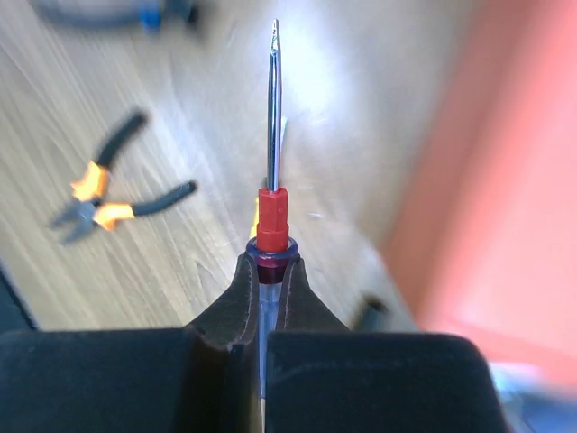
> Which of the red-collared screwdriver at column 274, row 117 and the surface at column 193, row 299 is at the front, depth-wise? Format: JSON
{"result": "red-collared screwdriver at column 274, row 117"}
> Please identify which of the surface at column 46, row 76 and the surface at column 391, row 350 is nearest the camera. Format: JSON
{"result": "surface at column 391, row 350"}
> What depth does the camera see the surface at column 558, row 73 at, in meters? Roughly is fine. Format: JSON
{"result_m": 0.14}
